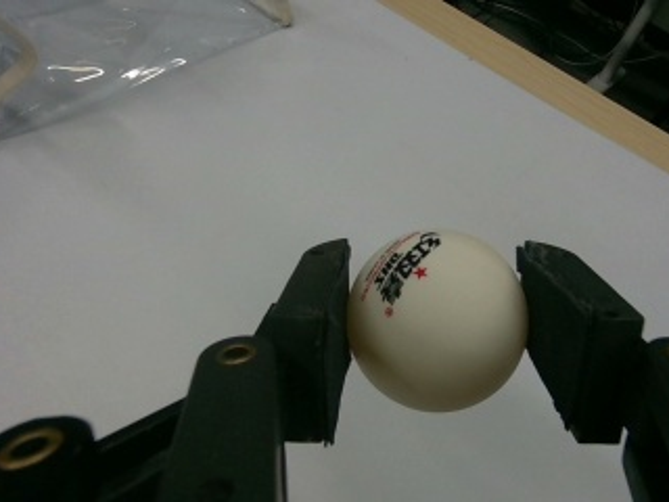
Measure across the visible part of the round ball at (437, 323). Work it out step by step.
Real size ≈ 3.6 cm
Opposite edges: (437, 233), (437, 411)
Apparent size = 411 - 233 = 178 px
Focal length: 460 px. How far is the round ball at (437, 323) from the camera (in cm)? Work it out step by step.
Depth = focal length × real size / apparent size = 460 × 3.6 / 178 = 9.3 cm
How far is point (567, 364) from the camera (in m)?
0.08
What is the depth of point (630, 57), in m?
1.54
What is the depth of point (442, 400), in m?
0.09
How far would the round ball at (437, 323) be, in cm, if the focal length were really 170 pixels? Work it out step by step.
Depth = focal length × real size / apparent size = 170 × 3.6 / 178 = 3.4 cm
